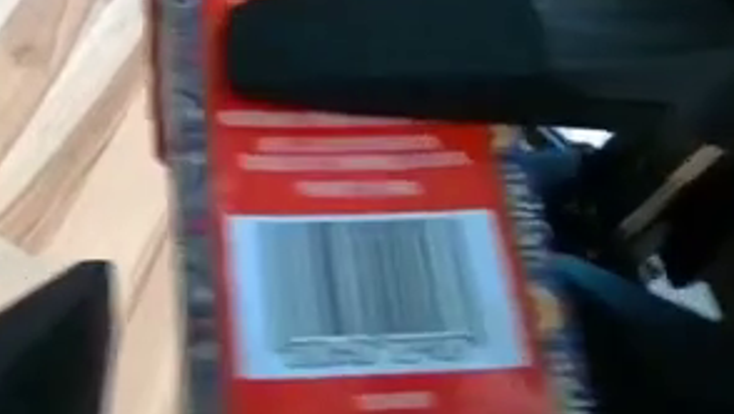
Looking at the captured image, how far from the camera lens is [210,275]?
8.5cm

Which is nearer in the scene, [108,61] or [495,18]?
[495,18]

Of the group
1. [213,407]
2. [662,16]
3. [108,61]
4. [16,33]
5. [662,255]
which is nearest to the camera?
[213,407]

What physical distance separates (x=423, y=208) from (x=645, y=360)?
29 millimetres

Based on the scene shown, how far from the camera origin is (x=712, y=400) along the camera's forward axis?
82 millimetres

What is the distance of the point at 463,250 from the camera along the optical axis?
0.298 ft

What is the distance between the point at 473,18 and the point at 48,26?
413 millimetres

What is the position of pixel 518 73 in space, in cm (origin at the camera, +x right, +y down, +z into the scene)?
(1.6, -1.5, 9.3)

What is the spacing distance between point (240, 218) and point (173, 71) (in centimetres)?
2.1

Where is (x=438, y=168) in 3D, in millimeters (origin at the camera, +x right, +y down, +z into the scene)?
(8, -5, 95)

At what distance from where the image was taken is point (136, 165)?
18.13 inches

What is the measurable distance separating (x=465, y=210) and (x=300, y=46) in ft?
0.09

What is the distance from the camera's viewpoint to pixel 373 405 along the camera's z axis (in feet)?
0.27

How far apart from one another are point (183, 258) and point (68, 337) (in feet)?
0.05

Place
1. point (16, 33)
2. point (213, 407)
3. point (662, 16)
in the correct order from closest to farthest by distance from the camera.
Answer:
point (213, 407) → point (662, 16) → point (16, 33)

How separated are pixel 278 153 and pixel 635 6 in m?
0.05

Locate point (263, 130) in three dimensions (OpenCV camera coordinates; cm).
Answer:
(-1.2, -0.9, 9.3)

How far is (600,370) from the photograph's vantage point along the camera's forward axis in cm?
10.2

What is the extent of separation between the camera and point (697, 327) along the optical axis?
9.1 cm

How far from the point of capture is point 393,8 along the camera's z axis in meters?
0.10

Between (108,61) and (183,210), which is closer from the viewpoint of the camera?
(183,210)

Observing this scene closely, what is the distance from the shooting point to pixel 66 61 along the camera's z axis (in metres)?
0.45
